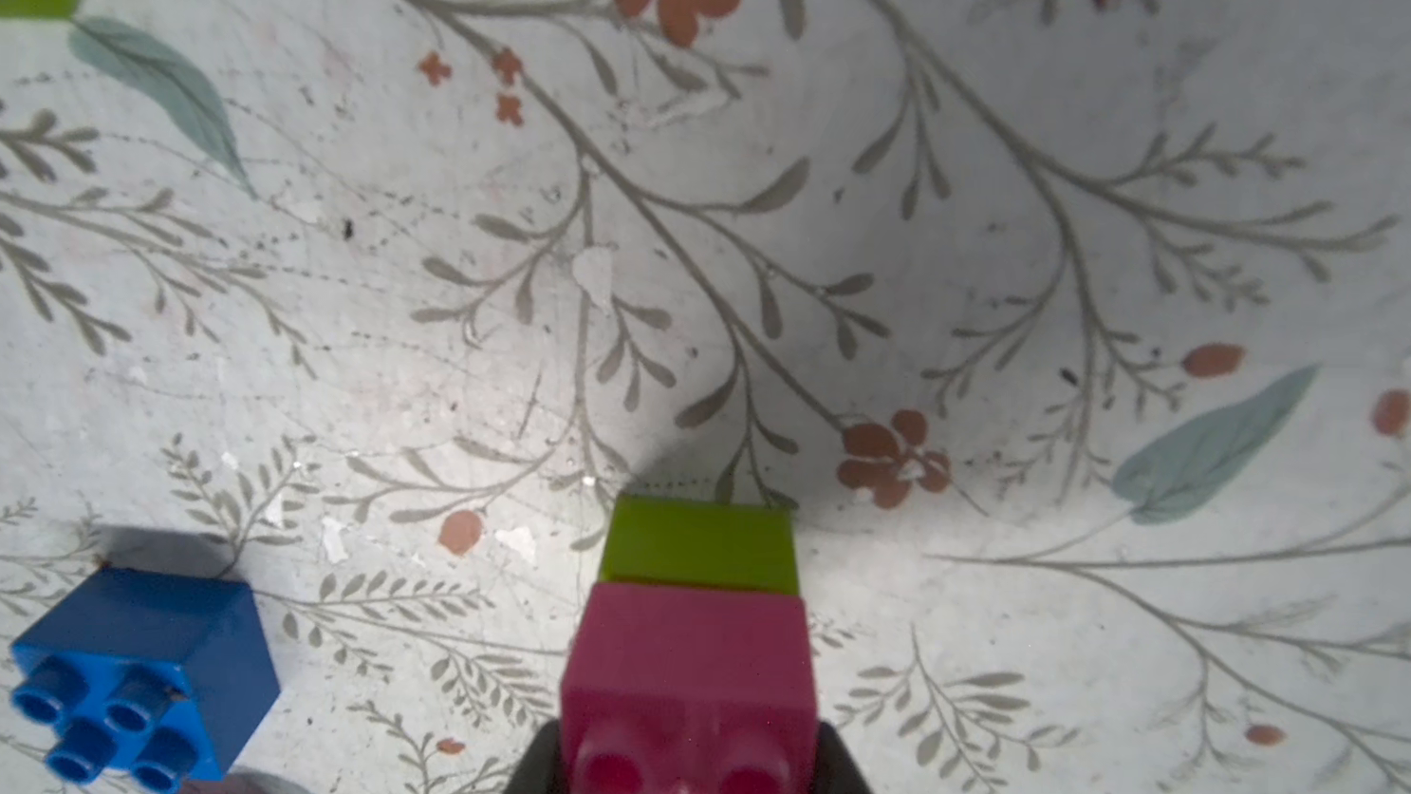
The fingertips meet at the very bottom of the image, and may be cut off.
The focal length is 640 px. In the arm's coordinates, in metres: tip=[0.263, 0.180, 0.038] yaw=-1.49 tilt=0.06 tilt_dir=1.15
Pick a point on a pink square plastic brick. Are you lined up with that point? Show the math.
Pink square plastic brick: pixel (687, 691)
Spot straight below the gripper: (699, 756)
Error right in the image ≈ -0.001 m
Error up in the image ≈ 0.022 m
Image right, in the arm's axes = (cos(yaw), sin(yaw)) = (cos(-1.49), sin(-1.49)) = (0.081, -0.997)
Image up, in the arm's axes = (-sin(yaw), cos(yaw)) = (0.997, 0.081)
Move = error right × image right + error up × image up = -0.001 × (0.081, -0.997) + 0.022 × (0.997, 0.081) = (0.022, 0.003) m
New position = tip + move = (0.263, 0.180) + (0.022, 0.003) = (0.285, 0.183) m
Distance to move = √(0.022² + 0.003²) = 0.022 m
Lined up (within 0.02 m)? 0.022 ≥ 0.02, so no
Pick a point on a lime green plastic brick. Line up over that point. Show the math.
Lime green plastic brick: pixel (675, 540)
Spot straight below the gripper: (699, 756)
Error right in the image ≈ -0.005 m
Error up in the image ≈ 0.022 m
Image right, in the arm's axes = (cos(yaw), sin(yaw)) = (cos(-1.49), sin(-1.49)) = (0.081, -0.997)
Image up, in the arm's axes = (-sin(yaw), cos(yaw)) = (0.997, 0.081)
Move = error right × image right + error up × image up = -0.005 × (0.081, -0.997) + 0.022 × (0.997, 0.081) = (0.022, 0.007) m
New position = tip + move = (0.263, 0.180) + (0.022, 0.007) = (0.285, 0.187) m
Distance to move = √(0.022² + 0.007²) = 0.023 m
Lined up before the move (within 0.02 m)? 0.023 ≥ 0.02, so no
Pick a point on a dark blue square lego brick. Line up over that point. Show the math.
Dark blue square lego brick: pixel (149, 683)
Spot straight below the gripper: (699, 756)
Error right in the image ≈ -0.100 m
Error up in the image ≈ -0.007 m (as if seen from straight overhead; perspective puts the point's pixel above the landing spot)
Image right, in the arm's axes = (cos(yaw), sin(yaw)) = (cos(-1.49), sin(-1.49)) = (0.081, -0.997)
Image up, in the arm's axes = (-sin(yaw), cos(yaw)) = (0.997, 0.081)
Move = error right × image right + error up × image up = -0.100 × (0.081, -0.997) + (-0.007) × (0.997, 0.081) = (-0.015, 0.099) m
New position = tip + move = (0.263, 0.180) + (-0.015, 0.099) = (0.248, 0.279) m
Distance to move = √((-0.015)² + 0.099²) = 0.100 m
Lined up before the move (within 0.02 m)? 0.100 ≥ 0.02, so no
